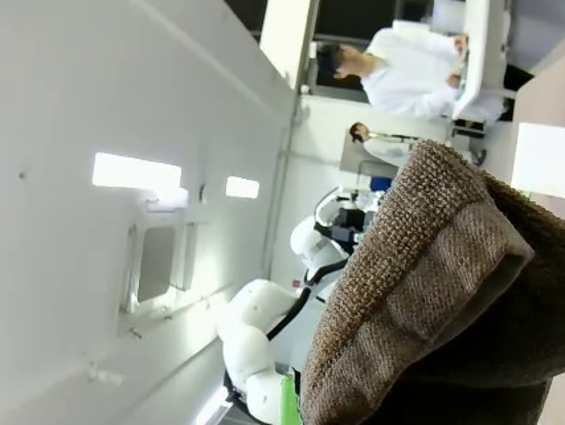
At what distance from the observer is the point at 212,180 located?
3870 millimetres

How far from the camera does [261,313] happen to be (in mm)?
1074

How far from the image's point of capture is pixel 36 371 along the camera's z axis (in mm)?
2105

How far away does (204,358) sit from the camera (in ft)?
13.681

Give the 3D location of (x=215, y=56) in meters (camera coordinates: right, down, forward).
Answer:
(-0.513, -1.191, 3.539)

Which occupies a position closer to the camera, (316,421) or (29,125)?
(316,421)

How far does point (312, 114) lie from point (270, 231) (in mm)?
1470

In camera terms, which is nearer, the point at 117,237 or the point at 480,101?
the point at 480,101

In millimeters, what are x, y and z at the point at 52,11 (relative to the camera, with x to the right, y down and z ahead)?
(-1042, -933, 1906)

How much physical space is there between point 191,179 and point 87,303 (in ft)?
4.321

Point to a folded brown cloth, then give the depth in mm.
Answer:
[458,291], 95 mm

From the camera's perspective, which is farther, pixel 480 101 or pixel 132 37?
pixel 132 37

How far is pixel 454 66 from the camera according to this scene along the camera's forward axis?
2150mm

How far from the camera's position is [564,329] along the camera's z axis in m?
0.107

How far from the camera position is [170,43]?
9.582 feet

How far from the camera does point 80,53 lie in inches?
85.09

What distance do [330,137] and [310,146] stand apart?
0.257 m

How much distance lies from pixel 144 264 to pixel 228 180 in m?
1.327
